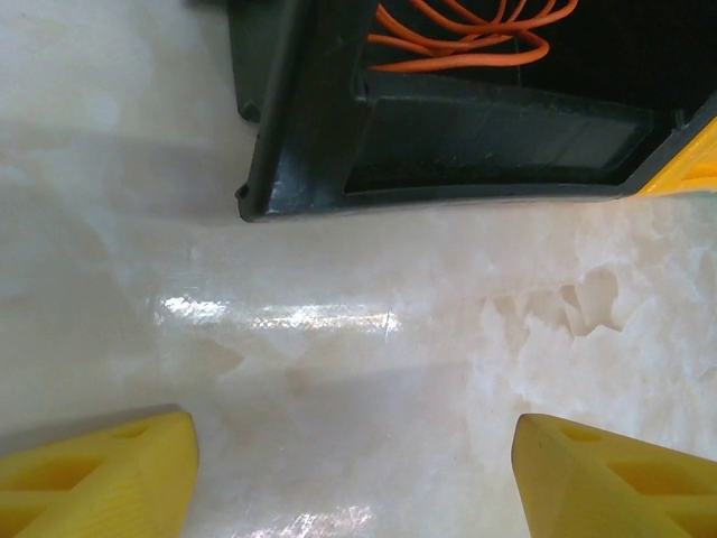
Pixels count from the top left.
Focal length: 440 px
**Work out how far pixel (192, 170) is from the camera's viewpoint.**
It's roughly 10 cm from the lens.

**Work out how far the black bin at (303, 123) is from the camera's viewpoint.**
It's roughly 6 cm from the lens.

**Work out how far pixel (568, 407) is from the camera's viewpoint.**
It's roughly 16 cm from the lens.

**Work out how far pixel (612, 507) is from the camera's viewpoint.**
It's roughly 6 cm from the lens.

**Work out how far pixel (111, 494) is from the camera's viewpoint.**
It's roughly 6 cm from the lens.

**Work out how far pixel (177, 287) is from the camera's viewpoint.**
It's roughly 9 cm from the lens.

